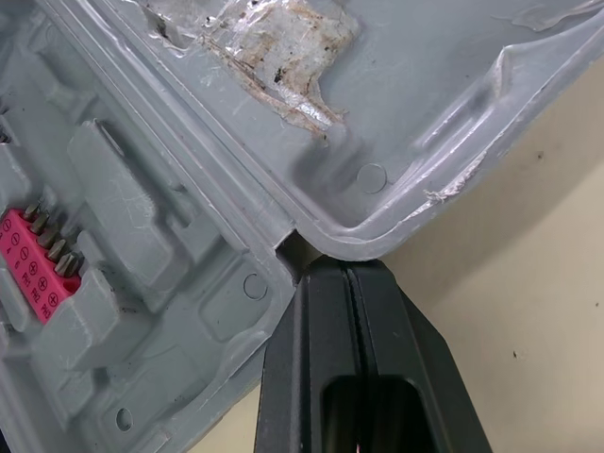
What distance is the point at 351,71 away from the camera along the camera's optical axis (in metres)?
0.104

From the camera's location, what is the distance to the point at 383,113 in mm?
99

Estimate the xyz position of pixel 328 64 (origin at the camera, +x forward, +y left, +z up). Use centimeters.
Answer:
(10.6, -0.7, 4.6)

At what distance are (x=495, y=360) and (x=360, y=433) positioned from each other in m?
0.046

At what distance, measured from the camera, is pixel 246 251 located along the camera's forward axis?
0.094 metres

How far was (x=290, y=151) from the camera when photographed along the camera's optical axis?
97mm

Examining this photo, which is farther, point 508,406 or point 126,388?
point 126,388

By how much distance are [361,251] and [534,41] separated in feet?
0.204

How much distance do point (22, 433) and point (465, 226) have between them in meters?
0.160

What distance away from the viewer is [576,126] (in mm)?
88

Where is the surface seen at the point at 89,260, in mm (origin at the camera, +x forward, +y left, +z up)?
(132, 77, -12)

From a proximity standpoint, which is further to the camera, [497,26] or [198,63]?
[198,63]

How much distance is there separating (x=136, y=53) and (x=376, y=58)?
0.259ft

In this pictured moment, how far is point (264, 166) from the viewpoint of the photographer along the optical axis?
0.100 meters

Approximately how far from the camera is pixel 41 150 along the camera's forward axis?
0.153 m

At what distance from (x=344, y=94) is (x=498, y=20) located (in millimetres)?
41

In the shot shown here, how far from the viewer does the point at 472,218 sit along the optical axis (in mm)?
95

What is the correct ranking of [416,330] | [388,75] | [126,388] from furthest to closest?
1. [126,388]
2. [388,75]
3. [416,330]

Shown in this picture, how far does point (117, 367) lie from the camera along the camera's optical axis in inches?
4.93

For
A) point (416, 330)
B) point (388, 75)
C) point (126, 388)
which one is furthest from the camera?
point (126, 388)

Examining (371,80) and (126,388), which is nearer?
(371,80)

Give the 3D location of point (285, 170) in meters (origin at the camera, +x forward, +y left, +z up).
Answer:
(0.098, 0.005, 0.015)

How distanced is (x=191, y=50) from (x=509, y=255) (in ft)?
0.355
